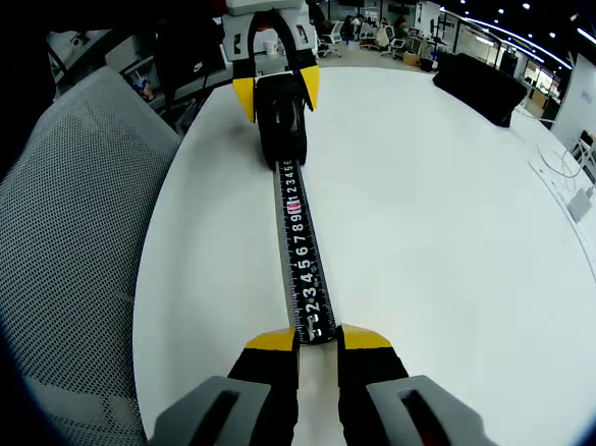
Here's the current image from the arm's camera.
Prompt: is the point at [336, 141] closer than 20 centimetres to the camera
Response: nope

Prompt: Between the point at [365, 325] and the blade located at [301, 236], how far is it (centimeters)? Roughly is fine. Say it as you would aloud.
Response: eight centimetres

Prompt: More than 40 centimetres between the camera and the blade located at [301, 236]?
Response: nope

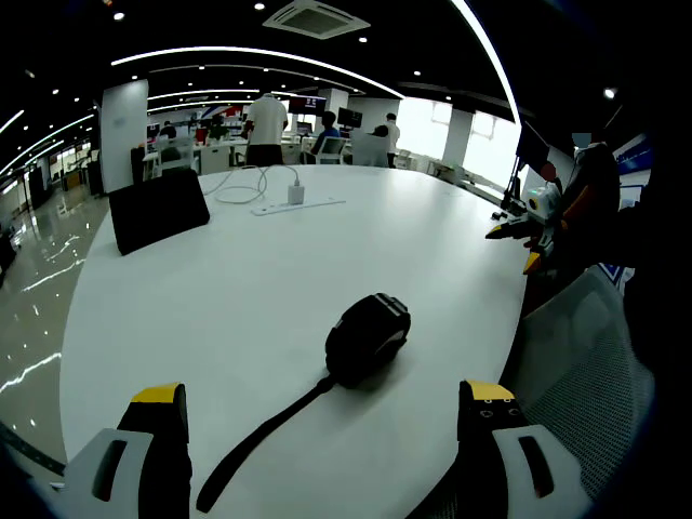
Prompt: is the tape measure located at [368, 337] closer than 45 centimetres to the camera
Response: yep

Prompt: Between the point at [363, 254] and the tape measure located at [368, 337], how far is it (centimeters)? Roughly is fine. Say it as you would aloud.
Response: twenty-seven centimetres

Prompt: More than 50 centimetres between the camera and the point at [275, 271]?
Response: nope

